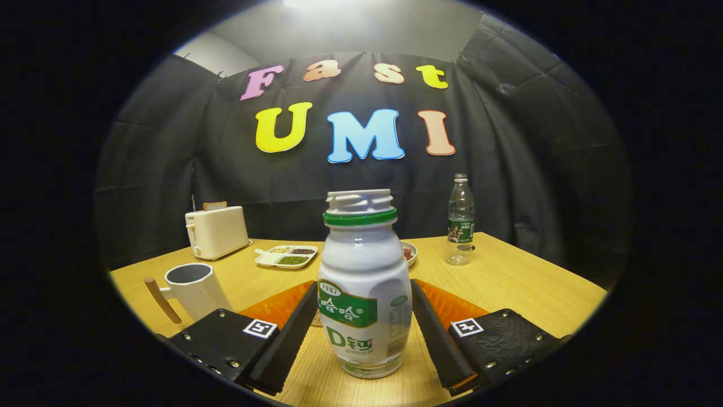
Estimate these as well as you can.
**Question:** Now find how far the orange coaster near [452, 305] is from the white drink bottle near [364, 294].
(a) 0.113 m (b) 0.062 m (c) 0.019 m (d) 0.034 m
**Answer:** b

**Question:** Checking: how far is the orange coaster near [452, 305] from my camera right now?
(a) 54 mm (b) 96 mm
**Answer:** b

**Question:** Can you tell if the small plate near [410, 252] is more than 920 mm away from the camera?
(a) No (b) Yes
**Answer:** a

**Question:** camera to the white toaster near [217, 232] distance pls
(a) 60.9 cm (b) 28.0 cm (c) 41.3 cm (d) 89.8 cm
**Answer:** c

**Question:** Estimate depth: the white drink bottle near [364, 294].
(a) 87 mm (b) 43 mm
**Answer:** a

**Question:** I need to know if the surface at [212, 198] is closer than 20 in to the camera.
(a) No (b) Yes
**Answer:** a

